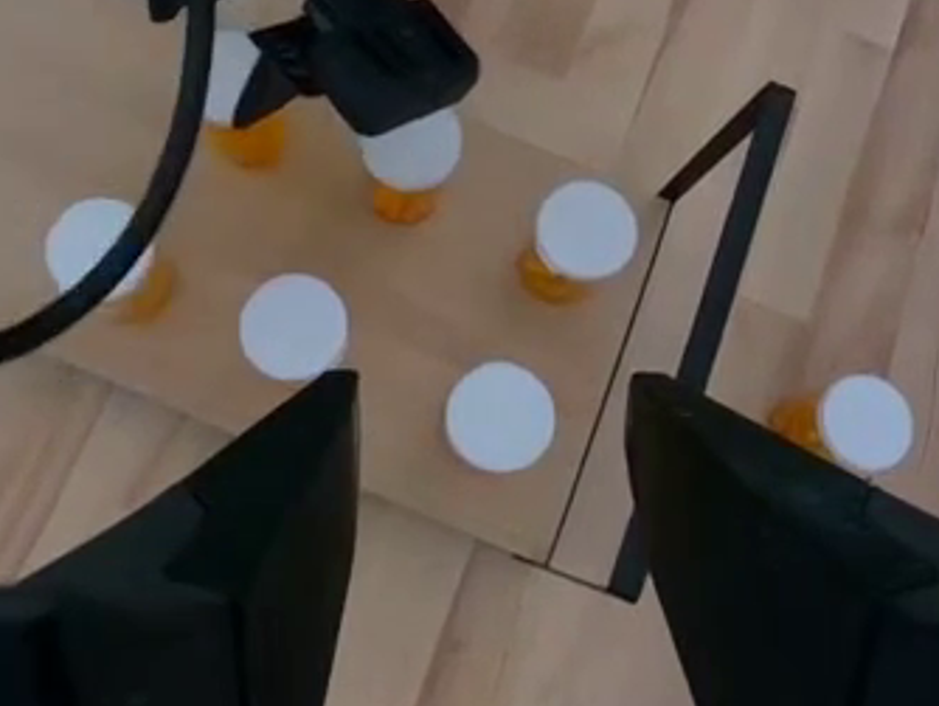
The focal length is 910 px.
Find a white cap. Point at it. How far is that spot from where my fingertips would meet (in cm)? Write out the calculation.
Where the fingertips would meet: at (509, 423), depth ~ 11.0 cm
White cap: at (504, 409), depth ~ 38.0 cm
Forward = object depth - fingertip depth = 38.0 - 11.0 = 27.0 cm
Right of the fingertips ~ 2.3 cm
Down from the fingertips ~ 4.1 cm
Straight-line distance = sqrt(forward**2 + right**2 + down**2) = sqrt(27.0**2 + 2.3**2 + 4.1**2) = 27.4 cm
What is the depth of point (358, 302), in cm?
45.7
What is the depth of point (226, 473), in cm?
7.7
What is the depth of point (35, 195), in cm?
45.8
